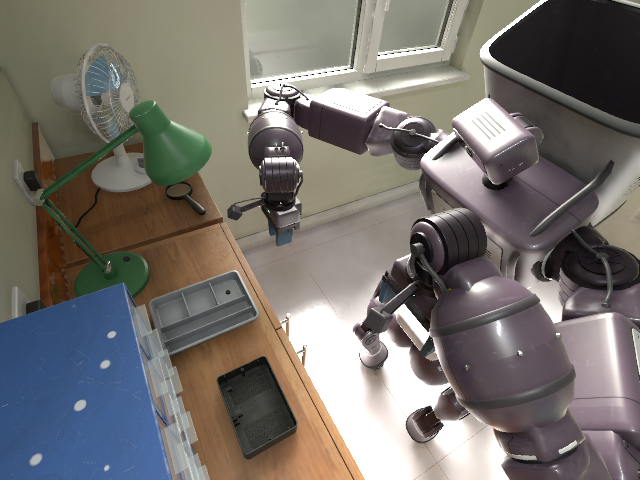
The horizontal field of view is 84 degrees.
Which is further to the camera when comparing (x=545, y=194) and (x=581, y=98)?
(x=581, y=98)

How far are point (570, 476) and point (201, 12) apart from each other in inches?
56.92

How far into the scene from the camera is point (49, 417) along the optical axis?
406mm

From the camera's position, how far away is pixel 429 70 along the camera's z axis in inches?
77.06

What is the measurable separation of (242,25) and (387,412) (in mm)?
1647

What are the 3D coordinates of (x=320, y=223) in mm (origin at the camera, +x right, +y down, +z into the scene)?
(3, -103, 2242)

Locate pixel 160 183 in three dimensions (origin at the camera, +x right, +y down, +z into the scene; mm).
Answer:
(-301, -107, 675)

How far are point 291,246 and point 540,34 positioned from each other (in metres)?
1.586

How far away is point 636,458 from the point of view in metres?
0.391

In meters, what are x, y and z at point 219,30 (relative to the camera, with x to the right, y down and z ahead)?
(-0.353, -0.735, 1.255)

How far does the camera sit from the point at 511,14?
74.64 inches

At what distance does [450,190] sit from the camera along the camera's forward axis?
71.4 centimetres

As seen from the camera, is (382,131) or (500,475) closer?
(382,131)

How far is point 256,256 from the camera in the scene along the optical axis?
2.035 m

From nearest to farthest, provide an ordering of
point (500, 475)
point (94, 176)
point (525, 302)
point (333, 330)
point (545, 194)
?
point (525, 302), point (545, 194), point (94, 176), point (500, 475), point (333, 330)

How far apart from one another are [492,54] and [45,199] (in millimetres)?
907

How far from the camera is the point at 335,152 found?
192.2 cm

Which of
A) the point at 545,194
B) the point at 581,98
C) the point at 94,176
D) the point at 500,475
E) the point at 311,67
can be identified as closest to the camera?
the point at 545,194

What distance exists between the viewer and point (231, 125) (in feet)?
4.975

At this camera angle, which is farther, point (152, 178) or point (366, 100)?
point (366, 100)

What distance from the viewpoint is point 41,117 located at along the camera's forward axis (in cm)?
116.4

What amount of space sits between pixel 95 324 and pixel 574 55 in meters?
0.981

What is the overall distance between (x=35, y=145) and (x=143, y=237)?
1.502ft
